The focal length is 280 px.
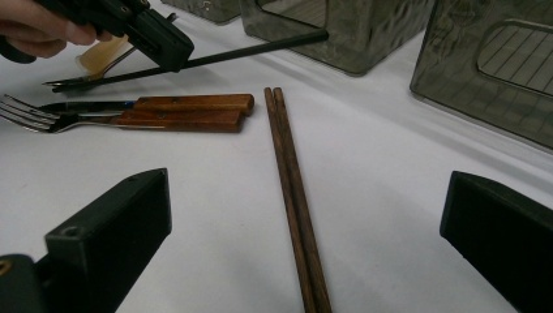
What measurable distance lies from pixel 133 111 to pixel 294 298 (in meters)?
0.181

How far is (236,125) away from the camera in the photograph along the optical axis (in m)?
0.197

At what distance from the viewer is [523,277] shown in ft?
0.215

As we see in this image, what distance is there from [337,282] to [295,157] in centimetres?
7.6

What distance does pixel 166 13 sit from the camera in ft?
1.217

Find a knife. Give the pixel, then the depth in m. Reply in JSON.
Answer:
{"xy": [98, 104], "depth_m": 0.237}

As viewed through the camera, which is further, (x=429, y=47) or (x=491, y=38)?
(x=429, y=47)

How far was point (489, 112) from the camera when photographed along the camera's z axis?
17.5 centimetres

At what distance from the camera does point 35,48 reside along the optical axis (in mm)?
214

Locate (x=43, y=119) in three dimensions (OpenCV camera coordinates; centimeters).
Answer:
(-19.2, -3.1, 23.3)

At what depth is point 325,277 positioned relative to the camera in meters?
0.132

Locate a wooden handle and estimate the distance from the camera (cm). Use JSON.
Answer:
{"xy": [189, 115], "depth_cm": 20.9}

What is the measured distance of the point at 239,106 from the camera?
0.204 meters

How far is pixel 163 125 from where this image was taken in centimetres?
20.9

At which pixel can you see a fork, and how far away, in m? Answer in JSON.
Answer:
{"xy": [25, 118], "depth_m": 0.234}

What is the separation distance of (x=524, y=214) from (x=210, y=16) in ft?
1.139

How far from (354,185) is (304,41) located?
0.117 m

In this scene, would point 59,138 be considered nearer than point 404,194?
No

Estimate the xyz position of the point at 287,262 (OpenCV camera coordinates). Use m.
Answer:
(0.006, 0.052, 0.138)

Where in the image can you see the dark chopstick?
[260,48]

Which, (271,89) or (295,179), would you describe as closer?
(295,179)
